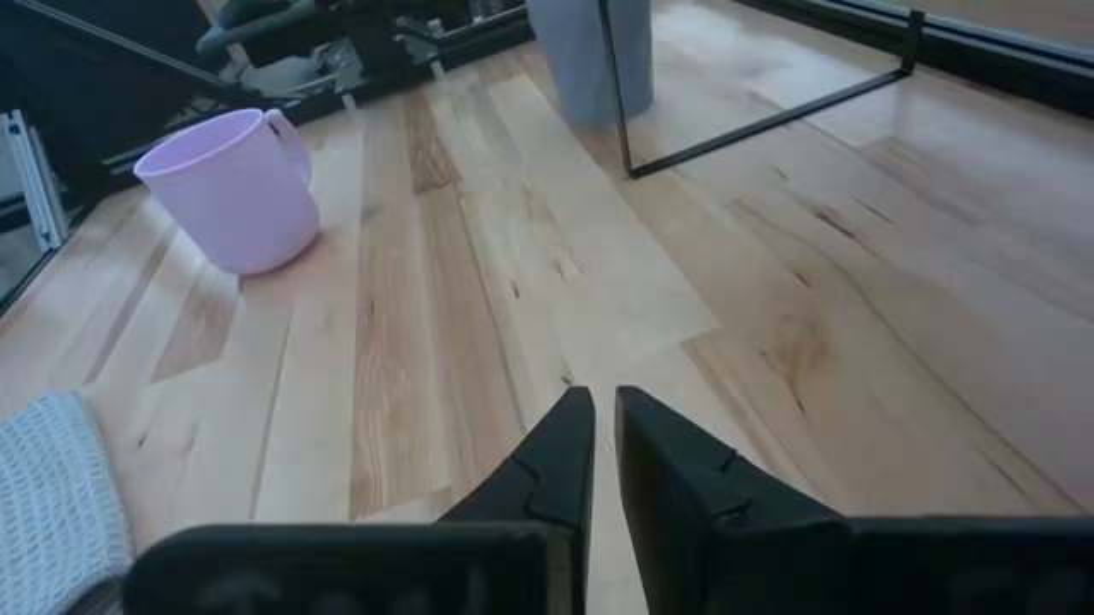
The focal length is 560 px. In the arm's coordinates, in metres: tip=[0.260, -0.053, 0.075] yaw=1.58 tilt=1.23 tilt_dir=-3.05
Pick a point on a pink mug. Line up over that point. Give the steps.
Pink mug: pixel (226, 173)
Spot straight below the gripper: (651, 601)
Error right in the picture ≈ -0.224 m
Error up in the picture ≈ 0.242 m
Picture right, in the arm's axes = (cos(yaw), sin(yaw)) = (cos(1.58), sin(1.58)) = (-0.009, 1.000)
Picture up, in the arm's axes = (-sin(yaw), cos(yaw)) = (-1.000, -0.009)
Move = error right * picture right + error up * picture up = -0.224 * (-0.009, 1.000) + 0.242 * (-1.000, -0.009) = (-0.240, -0.226) m
New position = tip + move = (0.260, -0.053) + (-0.240, -0.226) = (0.020, -0.279) m
Distance to move = sqrt((-0.240)^2 + (-0.226)^2) = 0.330 m
Lined up before the move (within 0.02 m)? 0.330 >= 0.02, so no
